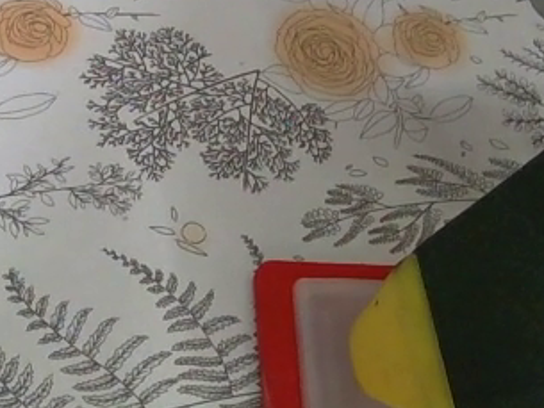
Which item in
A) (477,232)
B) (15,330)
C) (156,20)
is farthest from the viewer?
(156,20)

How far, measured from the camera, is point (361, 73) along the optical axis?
26.1cm

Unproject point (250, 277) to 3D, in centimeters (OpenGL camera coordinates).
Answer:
(-0.7, -2.2, -21.2)

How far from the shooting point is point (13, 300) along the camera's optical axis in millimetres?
187

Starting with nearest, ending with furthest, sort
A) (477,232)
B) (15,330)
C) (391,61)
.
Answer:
1. (477,232)
2. (15,330)
3. (391,61)

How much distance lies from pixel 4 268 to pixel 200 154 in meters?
0.073

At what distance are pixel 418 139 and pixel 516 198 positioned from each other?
12.1 centimetres

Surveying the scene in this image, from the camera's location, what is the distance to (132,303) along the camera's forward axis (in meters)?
0.198

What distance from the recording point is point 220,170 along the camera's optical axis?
0.226m

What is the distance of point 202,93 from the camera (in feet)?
0.778

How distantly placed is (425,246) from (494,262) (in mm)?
14

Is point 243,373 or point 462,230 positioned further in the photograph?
point 243,373

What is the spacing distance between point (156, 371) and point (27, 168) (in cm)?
7.4

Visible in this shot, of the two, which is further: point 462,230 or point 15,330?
point 15,330

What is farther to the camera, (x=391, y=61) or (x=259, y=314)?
(x=391, y=61)

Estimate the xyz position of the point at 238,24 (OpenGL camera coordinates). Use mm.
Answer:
(-13, 65, -255)

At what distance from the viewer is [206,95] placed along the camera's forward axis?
0.237 metres

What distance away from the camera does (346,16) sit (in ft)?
0.889

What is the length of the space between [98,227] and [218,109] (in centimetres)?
6.0

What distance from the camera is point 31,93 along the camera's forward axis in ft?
0.714

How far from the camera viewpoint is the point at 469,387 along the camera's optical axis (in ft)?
0.444

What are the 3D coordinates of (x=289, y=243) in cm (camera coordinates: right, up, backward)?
(0.5, -1.2, -22.2)

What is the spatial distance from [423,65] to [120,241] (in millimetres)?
136
